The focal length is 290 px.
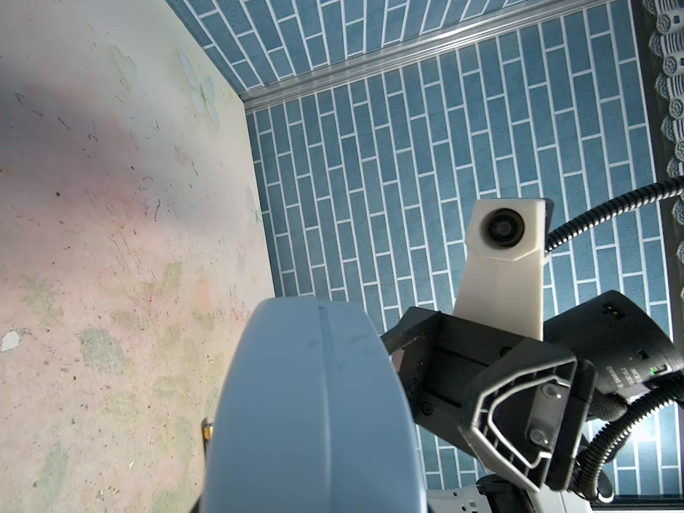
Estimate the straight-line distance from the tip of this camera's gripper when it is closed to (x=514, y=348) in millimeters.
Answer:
127

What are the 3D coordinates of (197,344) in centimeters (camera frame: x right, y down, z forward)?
(-18.3, 10.4, 33.7)

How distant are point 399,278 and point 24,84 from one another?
0.65 metres

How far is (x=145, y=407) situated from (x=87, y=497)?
0.07 metres

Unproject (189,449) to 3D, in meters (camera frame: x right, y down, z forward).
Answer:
(-0.172, 0.202, 0.292)

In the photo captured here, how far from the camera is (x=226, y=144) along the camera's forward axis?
20.74 inches

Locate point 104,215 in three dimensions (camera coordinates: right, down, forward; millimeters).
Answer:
(-212, -35, 234)

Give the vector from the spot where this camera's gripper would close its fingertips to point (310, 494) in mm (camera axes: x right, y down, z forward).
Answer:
(5, -10, -34)

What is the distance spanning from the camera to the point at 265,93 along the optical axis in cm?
69.0

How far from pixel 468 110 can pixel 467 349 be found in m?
0.64

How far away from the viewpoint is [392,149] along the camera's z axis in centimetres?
69.5

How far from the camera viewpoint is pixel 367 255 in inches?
27.87

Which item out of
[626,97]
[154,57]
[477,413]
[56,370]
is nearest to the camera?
[477,413]

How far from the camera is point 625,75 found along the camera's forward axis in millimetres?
655

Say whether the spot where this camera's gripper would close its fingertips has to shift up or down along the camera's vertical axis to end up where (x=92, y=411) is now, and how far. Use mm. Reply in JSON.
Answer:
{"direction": "down", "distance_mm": 55}

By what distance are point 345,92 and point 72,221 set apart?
2.071ft

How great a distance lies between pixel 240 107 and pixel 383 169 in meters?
0.35

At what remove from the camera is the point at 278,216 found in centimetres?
72.1

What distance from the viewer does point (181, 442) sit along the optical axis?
0.921 feet

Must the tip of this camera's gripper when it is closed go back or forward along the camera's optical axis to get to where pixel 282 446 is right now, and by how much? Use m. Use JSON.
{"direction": "back", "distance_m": 0.029}

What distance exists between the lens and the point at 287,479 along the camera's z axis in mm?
58

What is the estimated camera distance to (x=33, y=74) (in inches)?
7.69

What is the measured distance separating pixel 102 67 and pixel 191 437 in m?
0.37

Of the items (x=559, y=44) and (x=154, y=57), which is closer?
(x=154, y=57)

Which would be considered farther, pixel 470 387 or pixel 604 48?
pixel 604 48

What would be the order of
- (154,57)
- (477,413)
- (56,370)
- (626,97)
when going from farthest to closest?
(626,97)
(154,57)
(56,370)
(477,413)

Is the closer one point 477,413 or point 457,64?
point 477,413
